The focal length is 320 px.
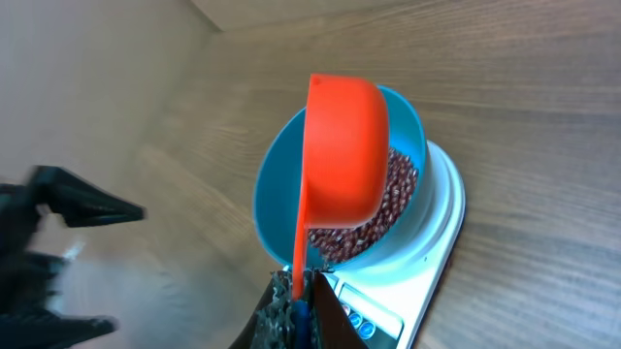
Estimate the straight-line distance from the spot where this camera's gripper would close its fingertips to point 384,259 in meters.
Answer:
0.17

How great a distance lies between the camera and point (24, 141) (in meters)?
0.72

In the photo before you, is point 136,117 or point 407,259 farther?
point 136,117

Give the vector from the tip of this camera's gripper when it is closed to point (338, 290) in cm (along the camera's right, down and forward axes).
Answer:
(2.9, 7.7, 20.5)

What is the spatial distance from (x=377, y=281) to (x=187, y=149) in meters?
0.54

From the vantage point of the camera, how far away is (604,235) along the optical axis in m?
0.22

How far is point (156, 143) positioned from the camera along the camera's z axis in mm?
816

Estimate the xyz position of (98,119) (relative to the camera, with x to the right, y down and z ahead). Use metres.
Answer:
(-0.535, -0.137, 0.798)

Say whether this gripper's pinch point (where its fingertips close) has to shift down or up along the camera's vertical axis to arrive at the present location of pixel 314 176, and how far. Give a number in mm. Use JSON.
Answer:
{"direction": "up", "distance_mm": 34}

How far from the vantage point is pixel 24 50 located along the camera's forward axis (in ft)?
2.17

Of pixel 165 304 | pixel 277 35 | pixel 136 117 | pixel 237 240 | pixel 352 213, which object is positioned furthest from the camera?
pixel 136 117

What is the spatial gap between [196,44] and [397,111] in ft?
2.56

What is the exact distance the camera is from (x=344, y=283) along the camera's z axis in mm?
297

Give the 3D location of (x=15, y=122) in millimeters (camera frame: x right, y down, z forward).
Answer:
(-654, -113, 697)

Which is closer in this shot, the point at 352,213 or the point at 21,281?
the point at 352,213

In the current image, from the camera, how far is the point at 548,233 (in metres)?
0.24

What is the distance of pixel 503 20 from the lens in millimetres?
342

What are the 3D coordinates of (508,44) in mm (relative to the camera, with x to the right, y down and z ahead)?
(209, -135, 325)

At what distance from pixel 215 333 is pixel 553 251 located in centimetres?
37.4

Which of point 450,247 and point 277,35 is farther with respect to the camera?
point 277,35

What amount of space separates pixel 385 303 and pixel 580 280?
13.7 centimetres

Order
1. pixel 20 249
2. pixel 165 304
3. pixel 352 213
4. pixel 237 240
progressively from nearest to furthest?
pixel 352 213 → pixel 20 249 → pixel 237 240 → pixel 165 304

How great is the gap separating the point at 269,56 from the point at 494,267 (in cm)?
55.4

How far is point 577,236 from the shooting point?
225 millimetres

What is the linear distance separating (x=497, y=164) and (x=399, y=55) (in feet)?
0.68

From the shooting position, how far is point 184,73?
88.1 centimetres

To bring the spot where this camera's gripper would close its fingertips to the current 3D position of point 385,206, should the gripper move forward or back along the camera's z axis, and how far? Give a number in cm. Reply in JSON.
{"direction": "forward", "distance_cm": 17.3}
